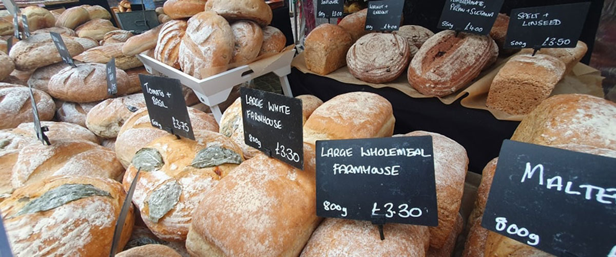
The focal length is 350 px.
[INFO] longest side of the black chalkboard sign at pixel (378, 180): 14.9 centimeters
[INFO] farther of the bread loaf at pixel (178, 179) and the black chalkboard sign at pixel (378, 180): the bread loaf
